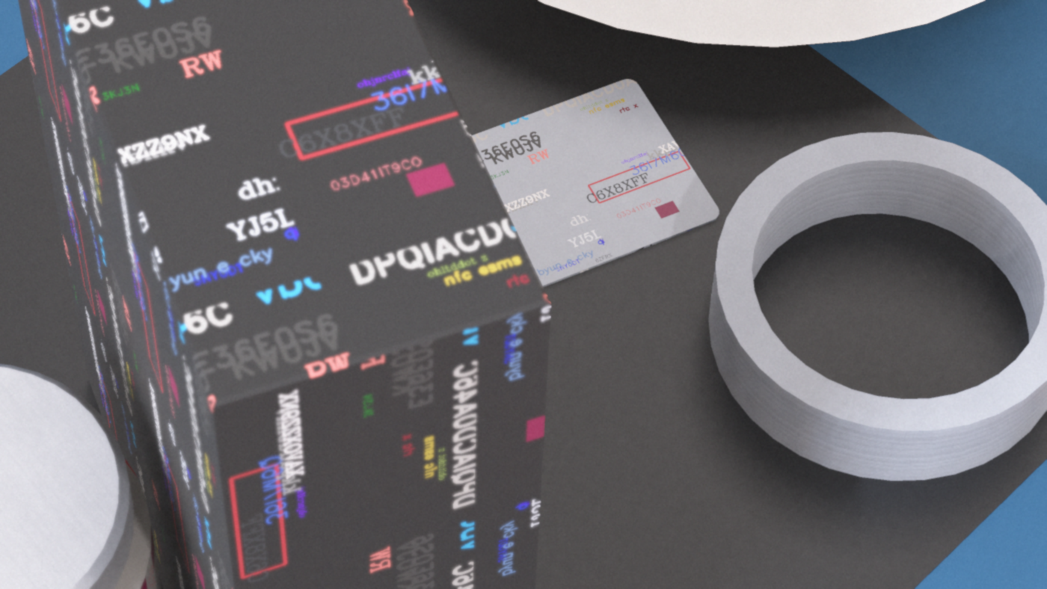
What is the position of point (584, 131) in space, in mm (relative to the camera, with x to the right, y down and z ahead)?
(17, -45, 799)

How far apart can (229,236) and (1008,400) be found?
10.72 inches

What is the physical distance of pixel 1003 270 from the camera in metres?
0.775

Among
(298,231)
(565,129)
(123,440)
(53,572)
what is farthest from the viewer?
(565,129)

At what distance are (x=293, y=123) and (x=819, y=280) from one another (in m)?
0.270

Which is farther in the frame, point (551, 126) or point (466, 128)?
point (551, 126)

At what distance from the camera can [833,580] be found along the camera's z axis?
2.364ft

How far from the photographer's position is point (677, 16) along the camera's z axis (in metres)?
0.801

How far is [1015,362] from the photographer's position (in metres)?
0.730

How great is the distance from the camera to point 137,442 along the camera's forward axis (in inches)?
26.12

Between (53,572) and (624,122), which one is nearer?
(53,572)

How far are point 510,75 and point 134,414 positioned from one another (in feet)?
0.665

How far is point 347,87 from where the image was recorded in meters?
0.539

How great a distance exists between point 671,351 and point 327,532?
226 mm

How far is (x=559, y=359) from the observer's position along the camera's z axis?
75.6 cm

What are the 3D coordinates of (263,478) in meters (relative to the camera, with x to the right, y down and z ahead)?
(-0.047, 0.033, 0.524)

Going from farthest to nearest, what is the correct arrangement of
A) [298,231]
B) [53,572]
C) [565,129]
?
[565,129]
[53,572]
[298,231]

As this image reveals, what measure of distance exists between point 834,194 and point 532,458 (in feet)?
0.796

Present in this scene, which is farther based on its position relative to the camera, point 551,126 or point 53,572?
point 551,126

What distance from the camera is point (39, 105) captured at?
0.651 metres

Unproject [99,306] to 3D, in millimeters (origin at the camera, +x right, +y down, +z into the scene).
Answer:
(-97, 3, 655)

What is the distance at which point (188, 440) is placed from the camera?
1.817 ft

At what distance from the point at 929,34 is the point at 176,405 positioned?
0.339 meters
